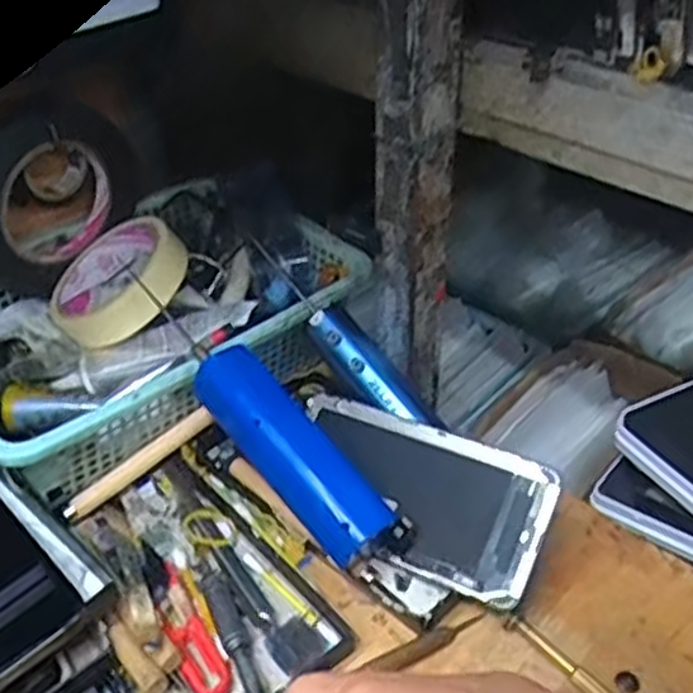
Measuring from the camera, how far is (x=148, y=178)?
0.621m

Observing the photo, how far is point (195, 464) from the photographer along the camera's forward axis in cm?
49.1

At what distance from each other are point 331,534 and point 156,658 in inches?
3.96

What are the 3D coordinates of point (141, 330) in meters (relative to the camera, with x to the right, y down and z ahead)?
(-0.128, -0.010, 0.527)

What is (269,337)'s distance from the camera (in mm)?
506

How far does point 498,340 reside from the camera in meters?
0.735

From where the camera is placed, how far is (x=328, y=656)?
39.9 cm

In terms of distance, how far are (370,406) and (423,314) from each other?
5.9cm

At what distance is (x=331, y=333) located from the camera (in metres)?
0.487

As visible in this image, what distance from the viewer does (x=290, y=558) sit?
441 millimetres

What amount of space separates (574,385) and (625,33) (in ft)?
1.192

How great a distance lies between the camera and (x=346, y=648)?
1.320ft

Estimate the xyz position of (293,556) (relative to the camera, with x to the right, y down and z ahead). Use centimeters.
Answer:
(-2.8, 11.0, 44.0)

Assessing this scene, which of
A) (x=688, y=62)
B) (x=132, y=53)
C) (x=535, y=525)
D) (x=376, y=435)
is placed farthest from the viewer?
(x=132, y=53)

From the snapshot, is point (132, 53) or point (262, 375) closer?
point (262, 375)

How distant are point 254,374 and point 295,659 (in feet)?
0.470

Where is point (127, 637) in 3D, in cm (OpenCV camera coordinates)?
(-10.1, 13.5, 38.8)

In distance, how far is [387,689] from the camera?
178 millimetres

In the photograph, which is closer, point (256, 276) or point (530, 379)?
point (256, 276)

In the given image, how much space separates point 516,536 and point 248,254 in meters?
0.283

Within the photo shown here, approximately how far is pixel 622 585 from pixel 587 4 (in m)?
0.280

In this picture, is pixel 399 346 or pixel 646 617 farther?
pixel 399 346

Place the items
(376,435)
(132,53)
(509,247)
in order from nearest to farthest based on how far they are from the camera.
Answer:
(376,435) < (132,53) < (509,247)
